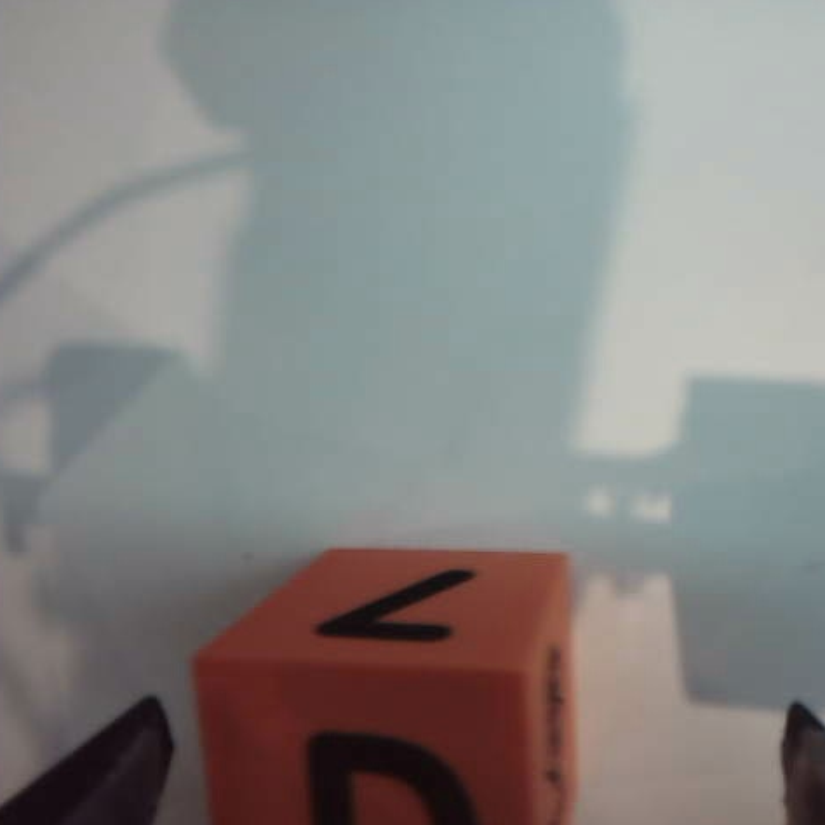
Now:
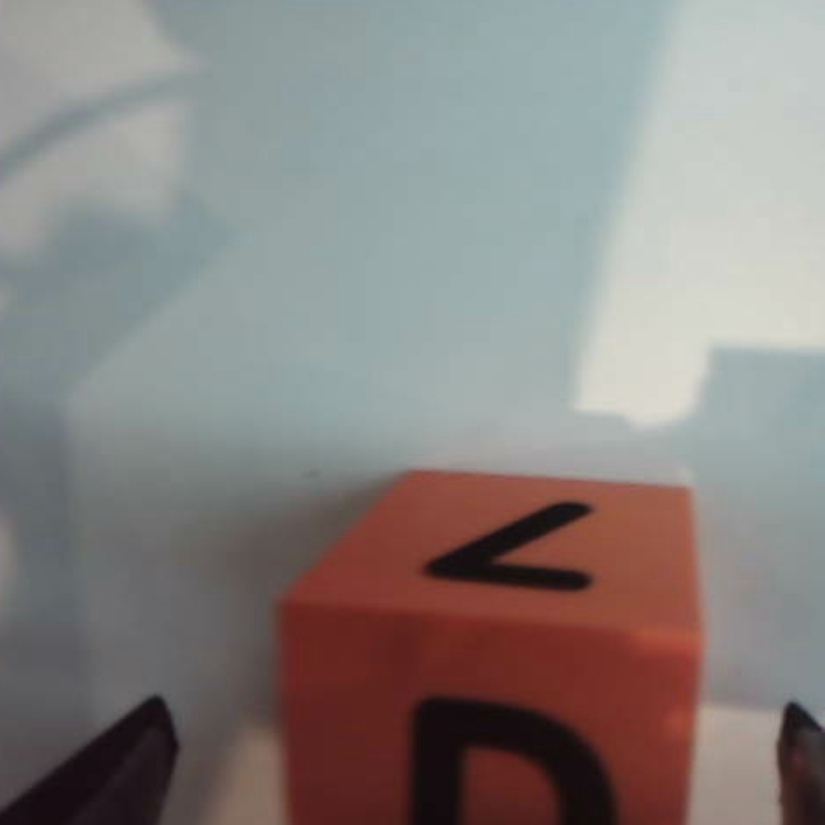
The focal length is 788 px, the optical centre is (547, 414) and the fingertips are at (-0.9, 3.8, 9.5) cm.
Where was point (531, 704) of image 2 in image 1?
[399, 735]
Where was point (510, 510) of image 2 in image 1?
[401, 579]
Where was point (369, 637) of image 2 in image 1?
[267, 685]
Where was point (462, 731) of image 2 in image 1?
[345, 759]
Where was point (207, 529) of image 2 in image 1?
[159, 605]
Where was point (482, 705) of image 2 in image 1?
[361, 737]
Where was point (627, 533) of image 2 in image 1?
[493, 593]
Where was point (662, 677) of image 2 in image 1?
[500, 709]
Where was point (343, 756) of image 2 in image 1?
[252, 784]
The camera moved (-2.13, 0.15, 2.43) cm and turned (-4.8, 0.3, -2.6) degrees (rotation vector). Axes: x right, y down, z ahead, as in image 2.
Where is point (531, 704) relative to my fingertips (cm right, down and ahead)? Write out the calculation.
Same point in image 1: (399, 735)
Lens distortion: small
With the camera's turn undone = (399, 735) rotated by (4.8, -0.3, 2.6) degrees = (387, 654)
Parallax in x = 387 - 531 = -144 px
Pixels from centre = 387 - 547 = -160 px
Depth = (focal length × move right - pixels from centre × move ahead) / parallax = (788 × (-2.13) - (-160) × 2.43) / (-144) = (-1678.44 - (-388.8)) / (-144) = -1289.64 / (-144) = 9.0 cm
Right of the camera = (x - centre x) × depth / focal length = (531 - 547) × 9.0 / 788 = -0.2 cm
Down from the camera = (y - centre y) × depth / focal length = (704 - 414) × 9.0 / 788 = 3.3 cm
From the fingertips = (right, down, depth) - fingertips = (-0.2, 3.3, 9.0) - (-0.9, 3.8, 9.5) = (0.7, -0.5, -0.5) cm
Between the fingers? yes
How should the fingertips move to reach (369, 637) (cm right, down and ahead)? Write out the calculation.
Same point in image 1: (267, 685)
Lens distortion: small
With the camera's turn undone = (267, 685) rotated by (4.8, -0.3, 2.6) degrees = (259, 601)
Parallax in x = 259 - 369 = -110 px
Pixels from centre = 259 - 547 = -288 px
Depth = (focal length × move right - pixels from centre × move ahead) / parallax = (788 × (-2.13) - (-288) × 2.43) / (-110) = (-1678.44 - (-699.84)) / (-110) = -978.6 / (-110) = 8.9 cm
Right of the camera = (x - centre x) × depth / focal length = (369 - 547) × 8.9 / 788 = -2.0 cm
Down from the camera = (y - centre y) × depth / focal length = (637 - 414) × 8.9 / 788 = 2.5 cm
From the fingertips = (right, down, depth) - fingertips = (-2.0, 2.5, 8.9) - (-0.9, 3.8, 9.5) = (-1.1, -1.3, -0.6) cm
Between the fingers? maybe
